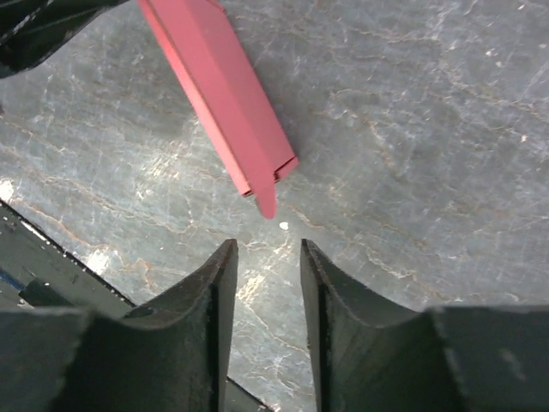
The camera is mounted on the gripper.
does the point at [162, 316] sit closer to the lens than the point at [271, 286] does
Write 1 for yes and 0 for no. 1
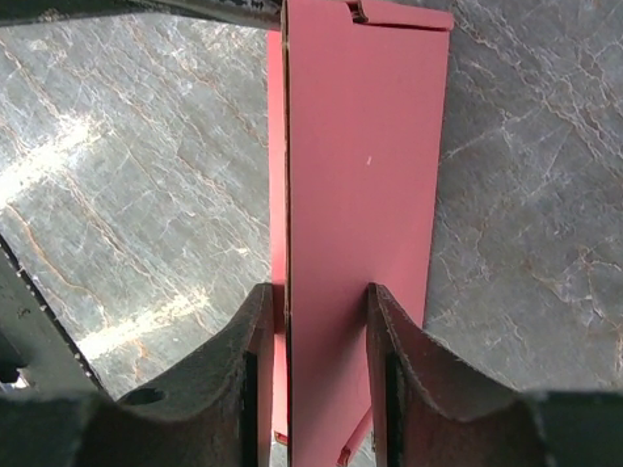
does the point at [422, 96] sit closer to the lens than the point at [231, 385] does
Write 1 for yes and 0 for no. 0
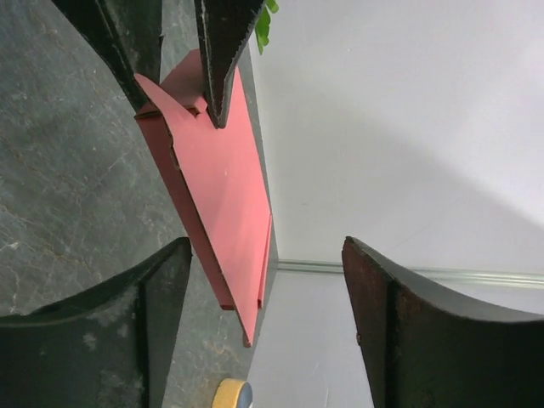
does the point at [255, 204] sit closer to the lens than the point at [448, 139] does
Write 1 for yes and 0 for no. 1
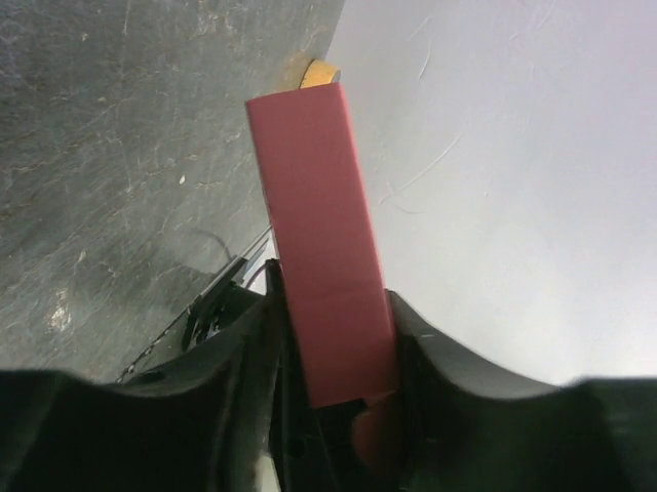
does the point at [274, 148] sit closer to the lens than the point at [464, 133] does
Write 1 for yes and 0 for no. 1
